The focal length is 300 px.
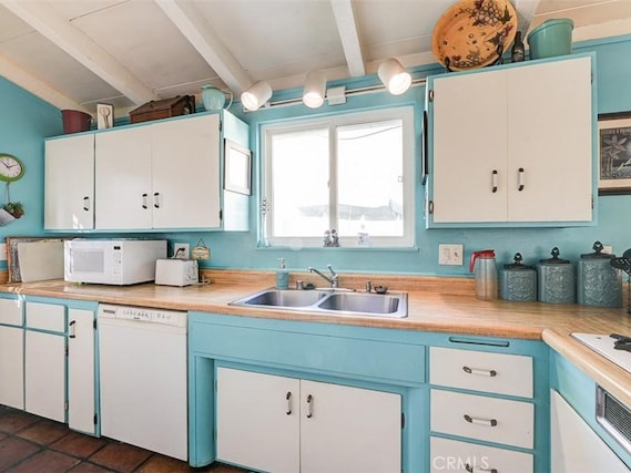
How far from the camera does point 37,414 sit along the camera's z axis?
195 cm

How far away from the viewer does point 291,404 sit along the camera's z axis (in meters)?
1.41

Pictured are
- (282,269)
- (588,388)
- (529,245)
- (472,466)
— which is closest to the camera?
(588,388)

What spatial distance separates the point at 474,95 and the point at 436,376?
1.29 m

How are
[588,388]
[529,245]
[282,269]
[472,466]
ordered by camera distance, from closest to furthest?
[588,388], [472,466], [529,245], [282,269]

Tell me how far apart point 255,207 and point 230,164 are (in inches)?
14.8

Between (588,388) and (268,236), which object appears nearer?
(588,388)

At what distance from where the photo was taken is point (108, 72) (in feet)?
6.66

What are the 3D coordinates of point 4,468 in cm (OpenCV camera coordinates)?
(-166, 124, 159)

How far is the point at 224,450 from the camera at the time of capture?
152cm

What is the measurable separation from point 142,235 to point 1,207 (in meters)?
0.92

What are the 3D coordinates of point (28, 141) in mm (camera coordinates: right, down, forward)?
(-2227, -739, 2304)

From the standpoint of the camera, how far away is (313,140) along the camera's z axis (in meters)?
2.15

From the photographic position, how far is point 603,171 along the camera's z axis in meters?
1.56

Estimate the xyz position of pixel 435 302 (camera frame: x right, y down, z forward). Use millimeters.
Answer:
(609, 339, 1551)

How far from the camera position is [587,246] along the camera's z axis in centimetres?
162

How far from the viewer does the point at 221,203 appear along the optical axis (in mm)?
1884

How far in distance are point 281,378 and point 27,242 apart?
2.24 m

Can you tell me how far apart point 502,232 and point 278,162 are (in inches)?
59.5

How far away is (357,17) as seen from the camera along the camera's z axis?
5.37 ft

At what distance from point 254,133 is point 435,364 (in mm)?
1839

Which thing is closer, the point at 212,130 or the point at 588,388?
the point at 588,388

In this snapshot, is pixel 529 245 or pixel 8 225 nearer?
pixel 529 245
